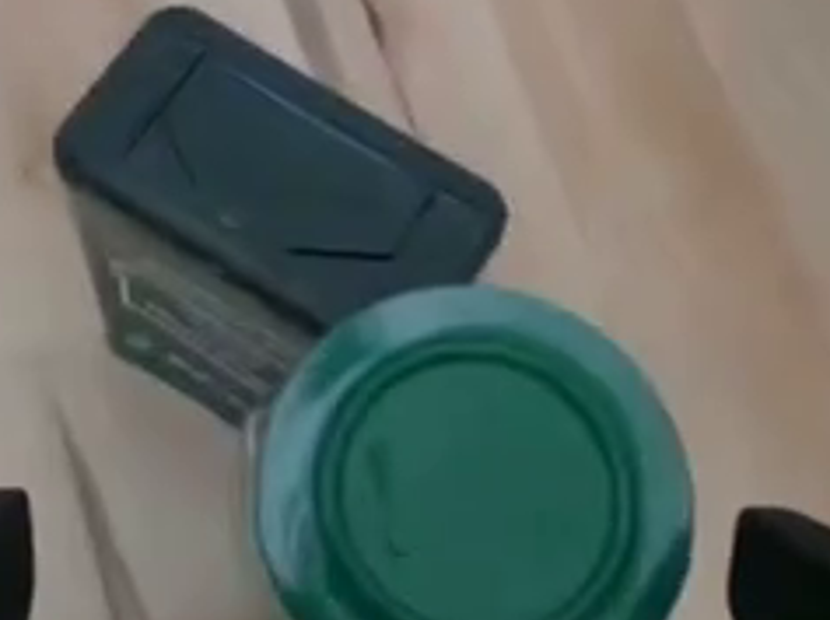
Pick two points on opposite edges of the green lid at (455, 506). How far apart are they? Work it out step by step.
Physical size ≈ 4.4 cm
Endpoints: (253, 506), (688, 506)
Size in pixels = 688 - 253 = 435 px
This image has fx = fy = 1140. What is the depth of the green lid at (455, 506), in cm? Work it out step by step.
Distance from the camera = focal length · physical size / size in pixels = 1140 · 4.4 / 435 = 11.5 cm
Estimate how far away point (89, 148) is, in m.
0.151
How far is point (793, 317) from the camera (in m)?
0.238
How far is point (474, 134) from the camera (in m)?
0.247
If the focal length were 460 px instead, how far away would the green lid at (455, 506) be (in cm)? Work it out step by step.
Distance from the camera = focal length · physical size / size in pixels = 460 · 4.4 / 435 = 4.7 cm
